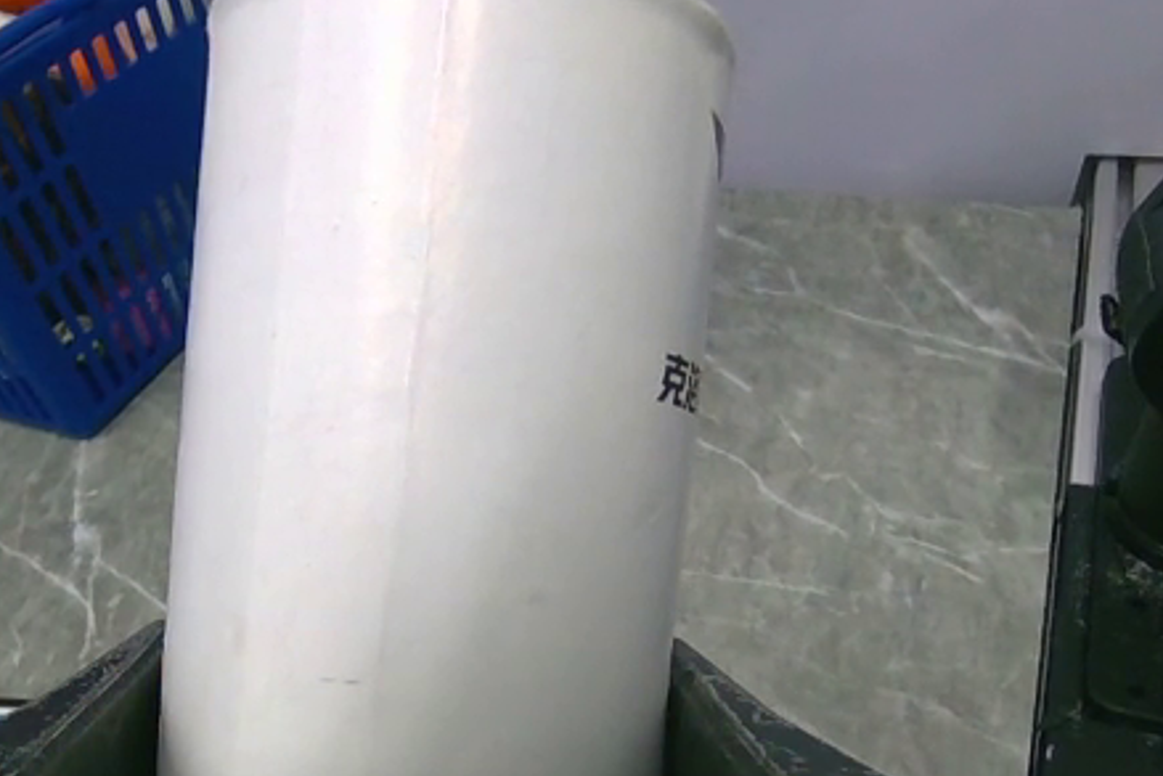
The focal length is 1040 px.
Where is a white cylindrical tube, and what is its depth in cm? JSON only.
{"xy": [464, 128], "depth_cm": 9.7}
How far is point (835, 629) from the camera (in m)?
0.408
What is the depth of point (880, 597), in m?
0.415
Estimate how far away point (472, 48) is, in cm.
9.7
